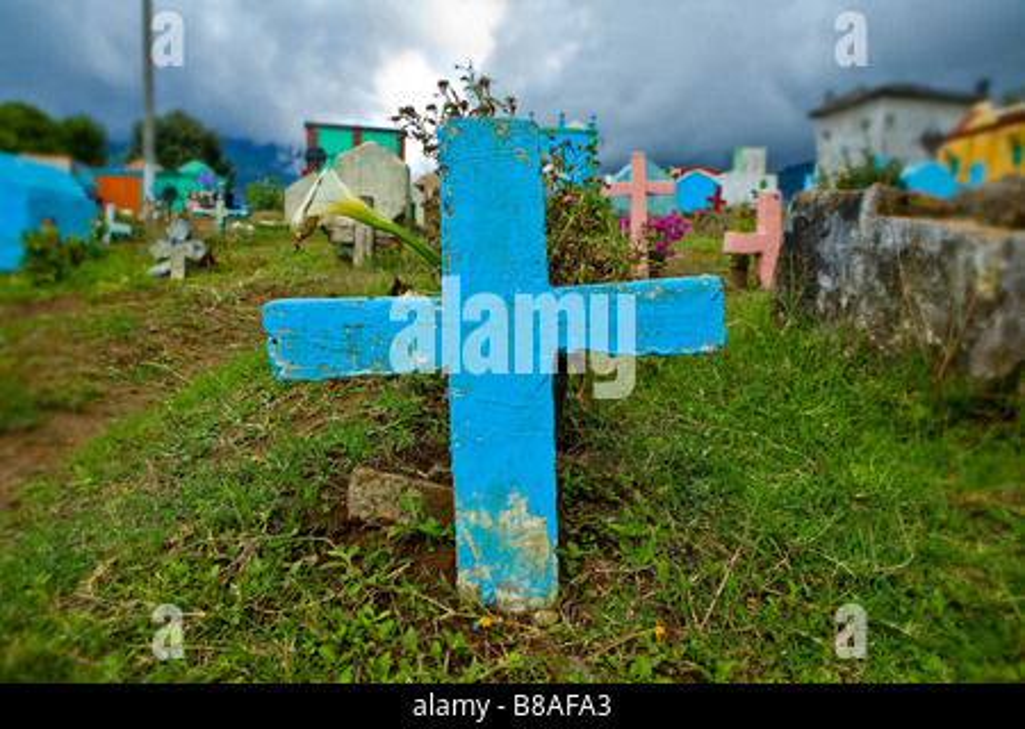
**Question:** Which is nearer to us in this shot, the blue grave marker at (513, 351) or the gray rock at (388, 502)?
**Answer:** blue grave marker

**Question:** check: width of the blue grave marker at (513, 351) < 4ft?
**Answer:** Yes

